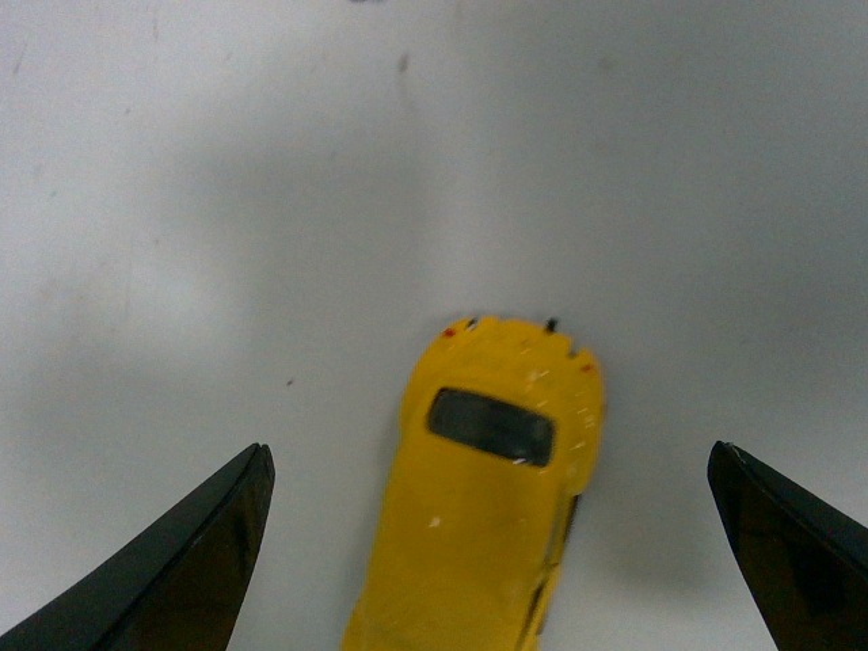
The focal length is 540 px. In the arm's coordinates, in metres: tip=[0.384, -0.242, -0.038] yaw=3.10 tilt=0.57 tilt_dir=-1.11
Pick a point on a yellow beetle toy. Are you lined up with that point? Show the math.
Yellow beetle toy: at (484, 521)
Where the gripper would land: (481, 446)
Error right in the picture ≈ 0.001 m
Error up in the picture ≈ -0.015 m
Picture right, in the arm's axes = (cos(yaw), sin(yaw)) = (cos(3.10), sin(3.10)) = (-0.999, 0.042)
Picture up, in the arm's axes = (-sin(yaw), cos(yaw)) = (-0.042, -0.999)
Move = error right × picture right + error up × picture up = 0.001 × (-0.999, 0.042) + (-0.015) × (-0.042, -0.999) = (0.000, 0.015) m
Goal = tip + move = (0.384, -0.242) + (0.000, 0.015) = (0.384, -0.227) m
Length of the move = √(0.000² + 0.015²) = 0.015 m
Lined up (within 0.02 m)? 0.015 < 0.02, so yes
